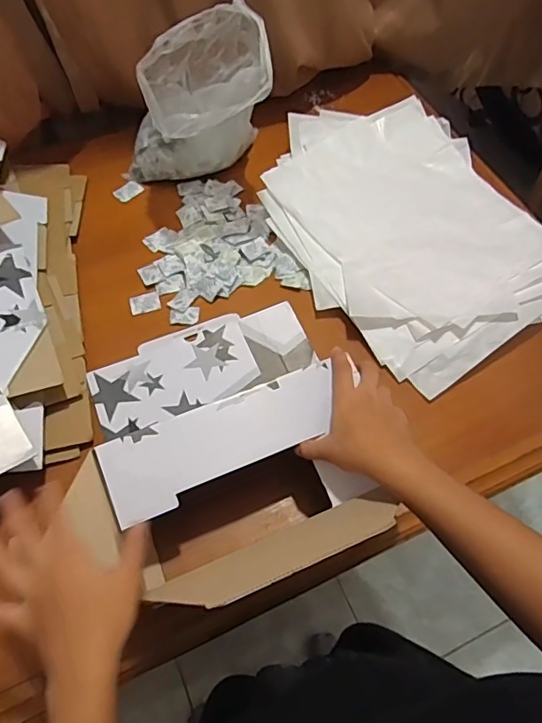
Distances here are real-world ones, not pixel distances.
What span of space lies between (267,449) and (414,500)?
0.160 m

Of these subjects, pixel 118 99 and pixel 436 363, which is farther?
pixel 118 99

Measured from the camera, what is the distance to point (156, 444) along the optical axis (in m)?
0.523

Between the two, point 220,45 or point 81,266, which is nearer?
point 220,45

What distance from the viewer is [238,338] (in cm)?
69.2

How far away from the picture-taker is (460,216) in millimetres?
770

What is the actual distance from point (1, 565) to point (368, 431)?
1.033 ft

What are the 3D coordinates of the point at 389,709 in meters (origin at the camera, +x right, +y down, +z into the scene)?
(0.092, 0.270, 0.410)

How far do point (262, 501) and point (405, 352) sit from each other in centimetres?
25.8

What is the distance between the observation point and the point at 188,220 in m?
0.793

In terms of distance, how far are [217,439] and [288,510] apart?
0.129m

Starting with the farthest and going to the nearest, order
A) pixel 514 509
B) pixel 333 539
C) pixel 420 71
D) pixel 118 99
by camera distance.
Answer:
pixel 514 509 > pixel 420 71 > pixel 118 99 > pixel 333 539

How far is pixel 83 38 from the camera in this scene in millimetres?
754

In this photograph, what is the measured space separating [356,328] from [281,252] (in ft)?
0.550

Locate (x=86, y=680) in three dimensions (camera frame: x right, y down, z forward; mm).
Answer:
(-120, 207, 343)

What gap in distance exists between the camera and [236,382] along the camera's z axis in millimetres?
667

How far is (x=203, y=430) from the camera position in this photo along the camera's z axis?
0.535 m

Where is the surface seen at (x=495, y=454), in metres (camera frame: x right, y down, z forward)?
(0.266, 0.111, 0.626)

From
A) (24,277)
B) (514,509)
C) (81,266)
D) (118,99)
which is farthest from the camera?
(514,509)

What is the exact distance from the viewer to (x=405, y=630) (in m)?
1.231

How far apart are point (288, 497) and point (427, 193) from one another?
502mm

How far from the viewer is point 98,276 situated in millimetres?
734

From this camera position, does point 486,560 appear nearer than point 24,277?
Yes
